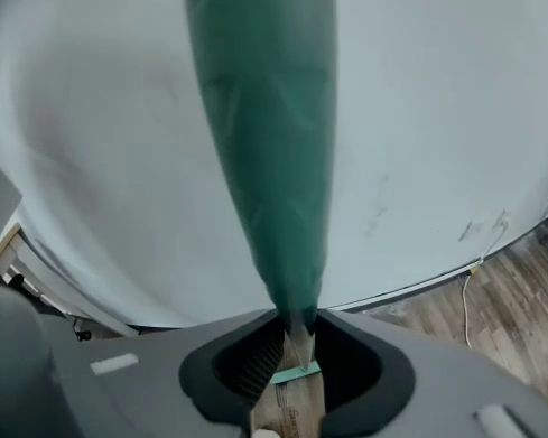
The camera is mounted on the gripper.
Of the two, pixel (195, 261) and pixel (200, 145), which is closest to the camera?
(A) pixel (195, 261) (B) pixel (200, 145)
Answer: B
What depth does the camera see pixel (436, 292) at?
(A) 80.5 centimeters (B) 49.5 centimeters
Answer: B
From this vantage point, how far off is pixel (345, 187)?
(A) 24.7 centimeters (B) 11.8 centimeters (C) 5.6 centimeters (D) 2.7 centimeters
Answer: A
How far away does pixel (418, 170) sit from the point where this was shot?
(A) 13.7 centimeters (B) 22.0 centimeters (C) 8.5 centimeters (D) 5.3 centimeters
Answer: B
